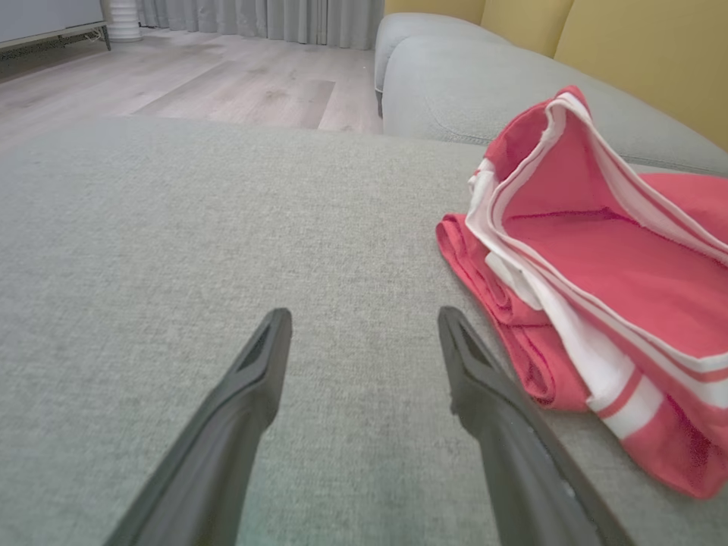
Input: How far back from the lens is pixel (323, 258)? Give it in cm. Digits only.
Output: 19.7
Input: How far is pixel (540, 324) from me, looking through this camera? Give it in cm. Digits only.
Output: 15.6
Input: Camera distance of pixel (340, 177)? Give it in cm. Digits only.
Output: 27.4
